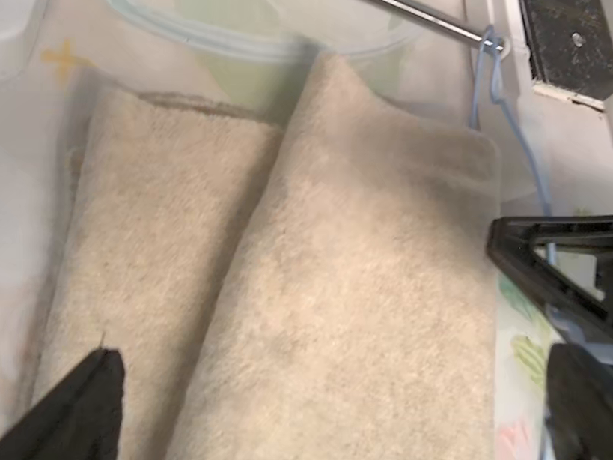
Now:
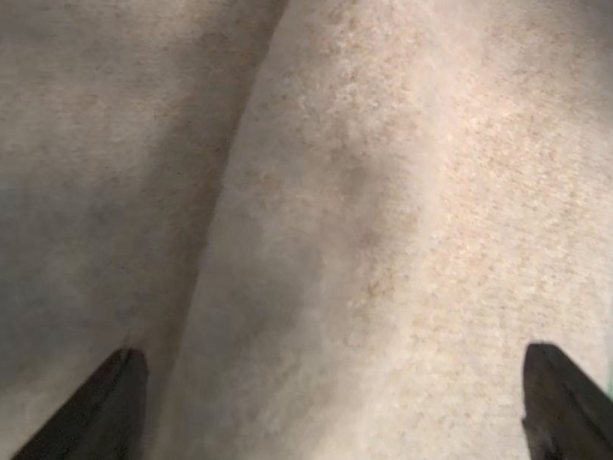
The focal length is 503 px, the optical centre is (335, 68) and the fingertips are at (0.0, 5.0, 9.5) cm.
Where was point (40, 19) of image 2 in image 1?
[155, 211]
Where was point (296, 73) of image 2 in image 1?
[257, 231]
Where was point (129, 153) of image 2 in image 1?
[184, 271]
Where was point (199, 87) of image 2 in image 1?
[218, 243]
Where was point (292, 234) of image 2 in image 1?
[250, 305]
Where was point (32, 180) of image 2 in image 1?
[145, 280]
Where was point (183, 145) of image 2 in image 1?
[208, 271]
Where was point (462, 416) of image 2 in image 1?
[363, 449]
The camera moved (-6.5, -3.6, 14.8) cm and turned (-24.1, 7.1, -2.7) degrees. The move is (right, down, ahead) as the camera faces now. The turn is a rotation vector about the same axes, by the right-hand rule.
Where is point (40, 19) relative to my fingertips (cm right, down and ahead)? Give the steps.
Match in image 1: (155, 211)
Lens distortion: small
With the camera's turn undone = (155, 211) rotated by (24.1, -7.1, 2.7) degrees = (84, -14)
Shift in x = 84 - 40 = 44 px
Pixels from centre = 84 - 335 = -251 px
Depth = (focal length * move right - pixels from centre * move ahead) / shift = (503 * (-6.5) - (-251) * 14.8) / 44 = (-3269.5 - (-3714.8)) / 44 = 445.3 / 44 = 10.1 cm
Right of the camera = (x - centre x) * depth / focal length = (40 - 335) * 10.1 / 503 = -5.9 cm
Down from the camera = (y - centre y) * depth / focal length = (19 - 68) * 10.1 / 503 = -1.0 cm
Offset = (right, down, depth) - fingertips = (-5.9, -1.0, 10.1) - (0.0, 5.0, 9.5) = (-5.9, -6.0, 0.6) cm
Would the fingertips close on that exact spot? no
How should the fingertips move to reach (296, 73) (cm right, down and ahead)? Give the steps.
Match in image 1: (257, 231)
Lens distortion: small
With the camera's turn undone = (257, 231) rotated by (24.1, -7.1, 2.7) degrees = (193, 10)
Shift in x = 193 - 296 = -103 px
Pixels from centre = 193 - 335 = -142 px
Depth = (focal length * move right - pixels from centre * move ahead) / shift = (503 * (-6.5) - (-142) * 14.8) / (-103) = (-3269.5 - (-2101.6)) / (-103) = -1167.9 / (-103) = 11.3 cm
Right of the camera = (x - centre x) * depth / focal length = (296 - 335) * 11.3 / 503 = -0.9 cm
Down from the camera = (y - centre y) * depth / focal length = (73 - 68) * 11.3 / 503 = 0.1 cm
Offset = (right, down, depth) - fingertips = (-0.9, 0.1, 11.3) - (0.0, 5.0, 9.5) = (-0.9, -4.9, 1.8) cm
Would the fingertips close on that exact spot? no
